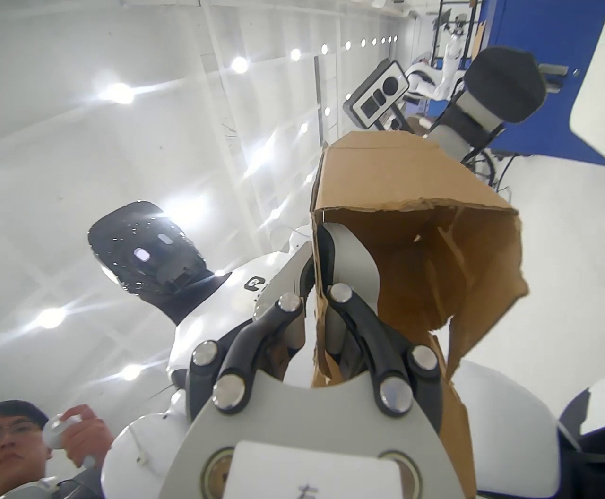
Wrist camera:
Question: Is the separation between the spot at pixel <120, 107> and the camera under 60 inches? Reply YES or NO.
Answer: NO

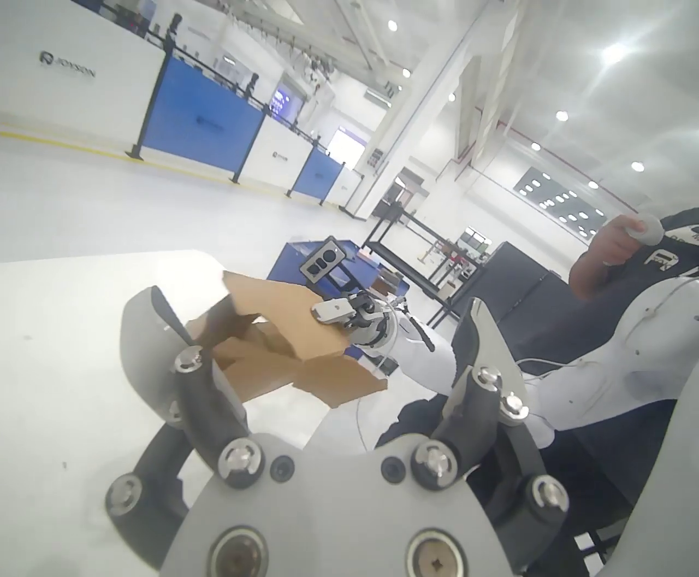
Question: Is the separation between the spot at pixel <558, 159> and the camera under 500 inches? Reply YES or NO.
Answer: YES

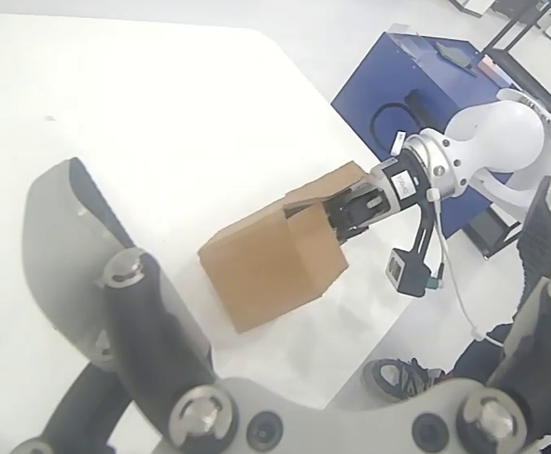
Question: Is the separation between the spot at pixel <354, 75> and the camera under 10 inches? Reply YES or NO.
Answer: NO

